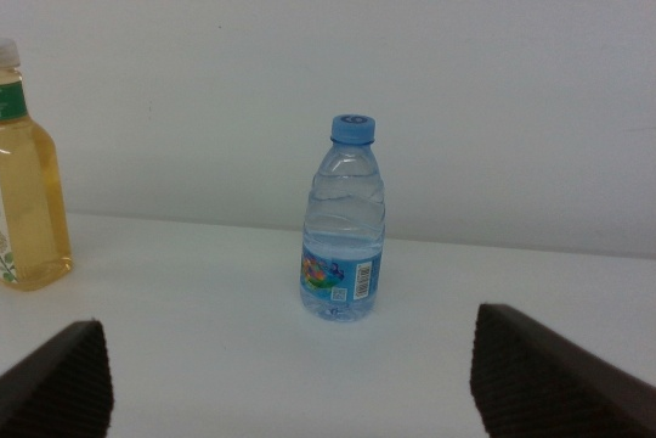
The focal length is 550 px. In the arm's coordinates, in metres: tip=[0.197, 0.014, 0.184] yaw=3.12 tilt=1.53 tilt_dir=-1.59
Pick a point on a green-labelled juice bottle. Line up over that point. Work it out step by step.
Green-labelled juice bottle: pixel (6, 151)
Where the gripper would land: below the image
Offset right in the image: about -0.216 m
Offset up in the image: about 0.323 m
Image right, in the arm's axes = (cos(yaw), sin(yaw)) = (cos(3.12), sin(3.12)) = (-1.000, 0.022)
Image up, in the arm's axes = (-sin(yaw), cos(yaw)) = (-0.022, -1.000)
Move = offset right * image right + offset up * image up = -0.216 * (-1.000, 0.022) + 0.323 * (-0.022, -1.000) = (0.209, -0.328) m
New position = tip + move = (0.197, 0.014) + (0.209, -0.328) = (0.406, -0.314) m
Length of the move = sqrt(0.209^2 + (-0.328)^2) = 0.389 m
Lined up before moving (within 0.02 m)? 0.389 >= 0.02, so no
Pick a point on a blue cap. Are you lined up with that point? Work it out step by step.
Blue cap: pixel (351, 127)
Where the gripper would land: below the image
Offset right in the image: about 0.055 m
Offset up in the image: about 0.324 m
Image right, in the arm's axes = (cos(yaw), sin(yaw)) = (cos(3.12), sin(3.12)) = (-1.000, 0.022)
Image up, in the arm's axes = (-sin(yaw), cos(yaw)) = (-0.022, -1.000)
Move = offset right * image right + offset up * image up = 0.055 * (-1.000, 0.022) + 0.324 * (-0.022, -1.000) = (-0.062, -0.323) m
New position = tip + move = (0.197, 0.014) + (-0.062, -0.323) = (0.135, -0.309) m
Length of the move = sqrt((-0.062)^2 + (-0.323)^2) = 0.329 m
Lined up (within 0.02 m)? 0.329 >= 0.02, so no
